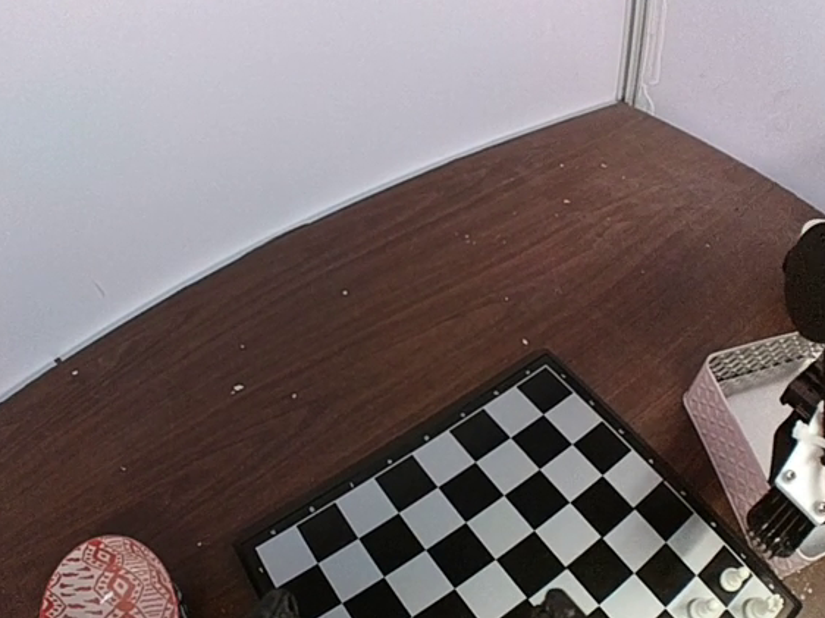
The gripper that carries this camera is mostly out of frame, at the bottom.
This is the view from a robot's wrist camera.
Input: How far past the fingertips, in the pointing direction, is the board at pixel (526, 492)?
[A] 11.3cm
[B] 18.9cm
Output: B
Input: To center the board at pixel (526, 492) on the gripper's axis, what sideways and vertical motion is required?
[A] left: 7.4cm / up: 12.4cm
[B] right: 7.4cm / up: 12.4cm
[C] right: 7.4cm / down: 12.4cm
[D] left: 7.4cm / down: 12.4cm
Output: C
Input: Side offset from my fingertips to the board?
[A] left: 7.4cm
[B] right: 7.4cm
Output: B
